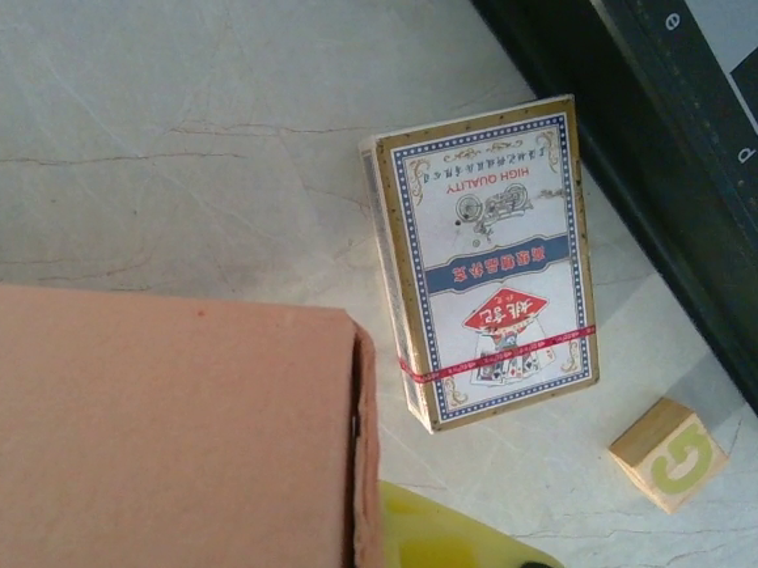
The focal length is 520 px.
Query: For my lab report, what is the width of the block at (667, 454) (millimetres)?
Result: 32 millimetres
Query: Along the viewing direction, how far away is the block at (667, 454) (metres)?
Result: 0.18 metres
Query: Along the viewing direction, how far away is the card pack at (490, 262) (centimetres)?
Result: 15 centimetres
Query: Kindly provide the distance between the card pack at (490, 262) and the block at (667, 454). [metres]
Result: 0.11 metres
